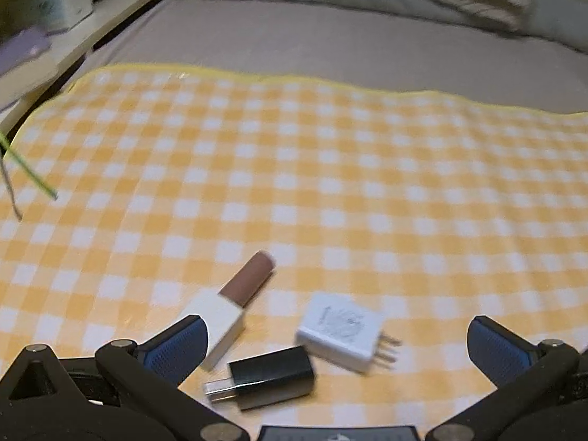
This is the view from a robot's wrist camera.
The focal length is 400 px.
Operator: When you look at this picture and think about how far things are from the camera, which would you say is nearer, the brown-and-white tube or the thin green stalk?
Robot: The brown-and-white tube.
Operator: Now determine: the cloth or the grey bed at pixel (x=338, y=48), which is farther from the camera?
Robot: The grey bed.
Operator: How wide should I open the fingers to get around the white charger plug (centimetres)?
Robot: 3.8 centimeters.
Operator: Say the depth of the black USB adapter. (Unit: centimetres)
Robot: 19.2 centimeters.
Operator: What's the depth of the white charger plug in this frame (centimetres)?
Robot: 22.5 centimeters.
